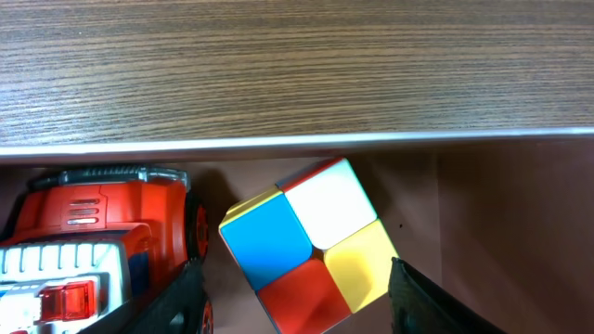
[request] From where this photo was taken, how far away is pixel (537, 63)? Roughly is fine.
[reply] From the lens, pixel (537, 63) is about 0.18 metres away.
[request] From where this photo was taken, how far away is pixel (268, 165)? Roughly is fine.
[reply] From the lens, pixel (268, 165) is about 0.15 metres away.
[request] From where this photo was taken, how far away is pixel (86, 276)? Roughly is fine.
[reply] From the lens, pixel (86, 276) is about 0.08 metres away.
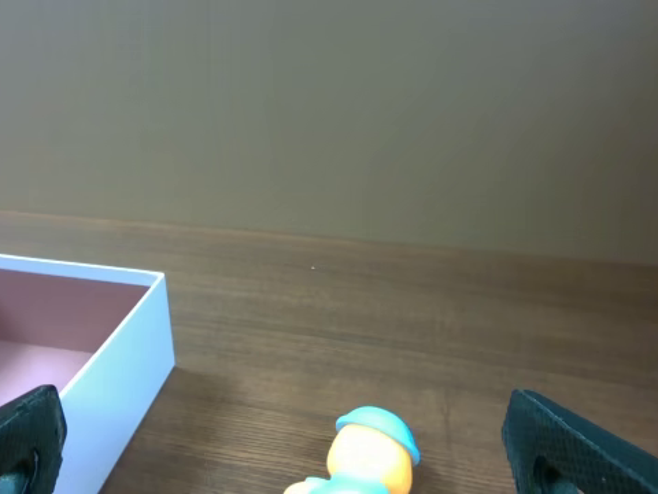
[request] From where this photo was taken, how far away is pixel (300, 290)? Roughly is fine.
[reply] From the lens, pixel (300, 290) is about 0.50 metres away.
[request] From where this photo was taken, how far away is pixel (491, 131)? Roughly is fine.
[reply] From the lens, pixel (491, 131) is about 0.57 metres away.
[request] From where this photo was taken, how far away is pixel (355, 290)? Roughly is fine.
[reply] From the lens, pixel (355, 290) is about 0.51 metres away.
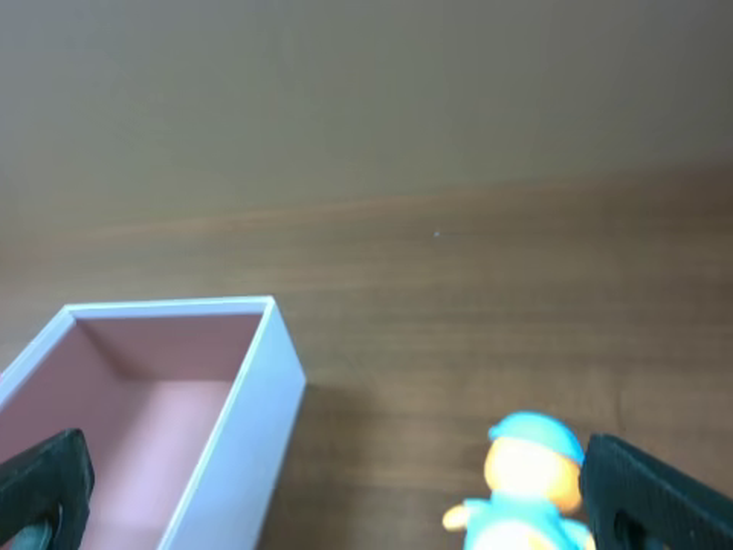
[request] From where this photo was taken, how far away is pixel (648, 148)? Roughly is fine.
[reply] From the lens, pixel (648, 148) is about 0.55 metres away.
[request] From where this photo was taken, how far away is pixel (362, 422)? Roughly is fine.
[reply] From the lens, pixel (362, 422) is about 0.36 metres away.
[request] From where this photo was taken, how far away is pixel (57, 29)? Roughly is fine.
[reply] From the lens, pixel (57, 29) is about 0.56 metres away.
